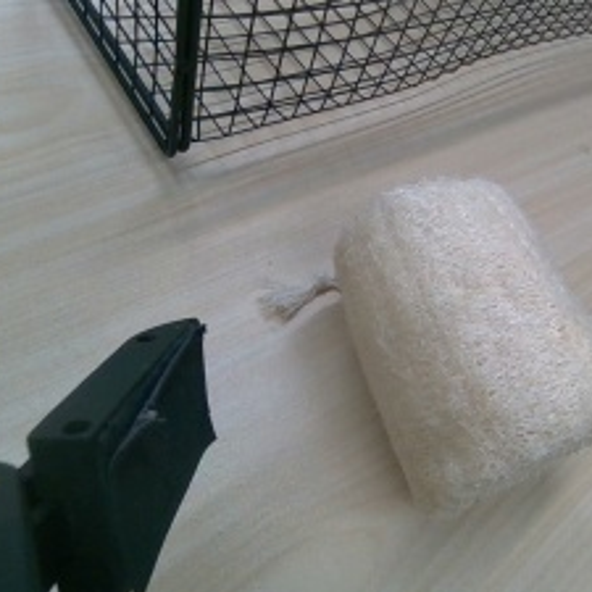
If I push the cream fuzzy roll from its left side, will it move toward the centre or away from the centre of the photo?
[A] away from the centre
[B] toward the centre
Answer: [A]
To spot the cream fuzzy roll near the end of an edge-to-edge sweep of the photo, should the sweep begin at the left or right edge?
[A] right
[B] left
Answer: [B]
